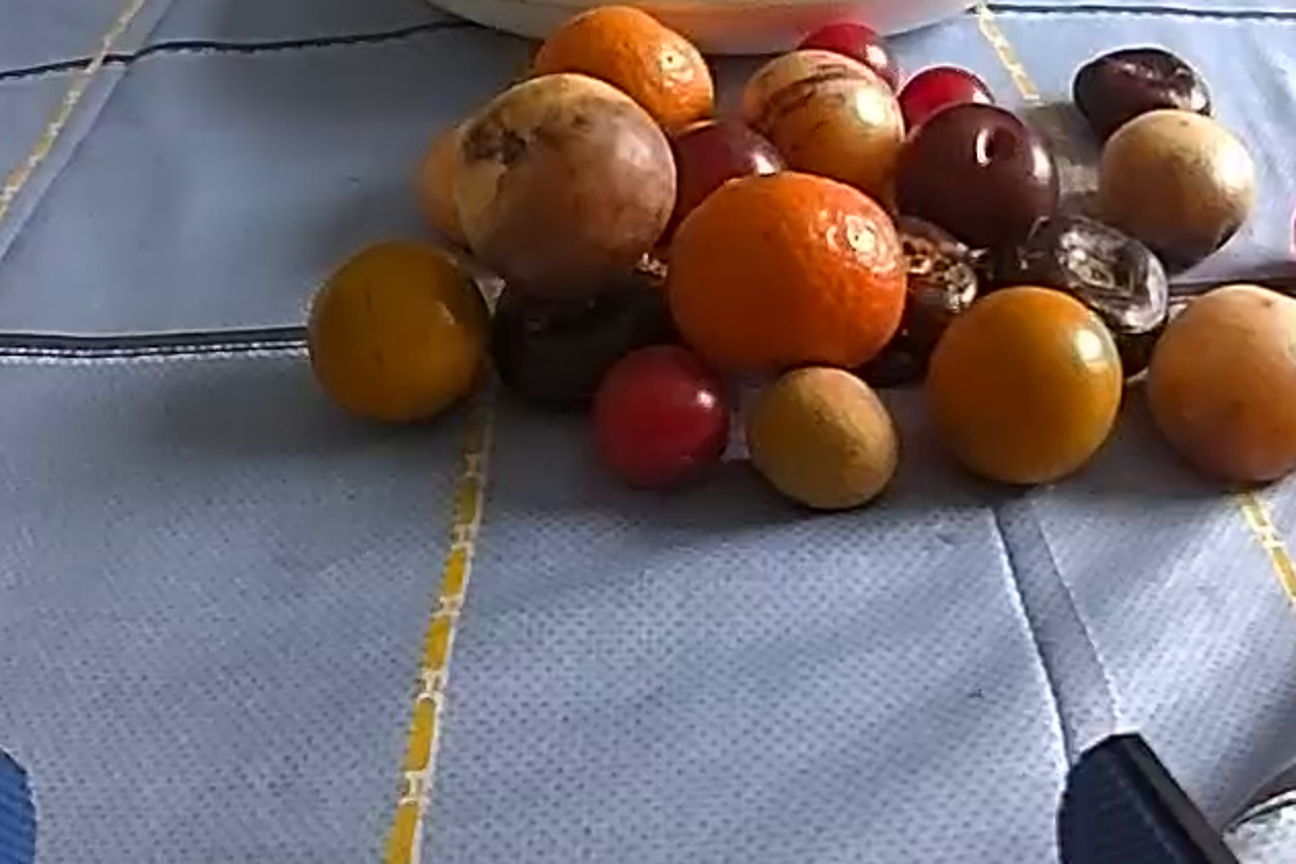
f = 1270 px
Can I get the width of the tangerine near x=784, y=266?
4.5 centimeters
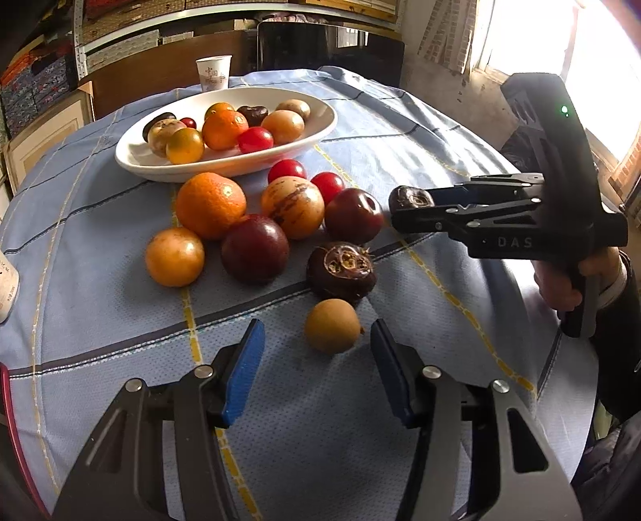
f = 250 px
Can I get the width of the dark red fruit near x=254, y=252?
3.8 centimeters
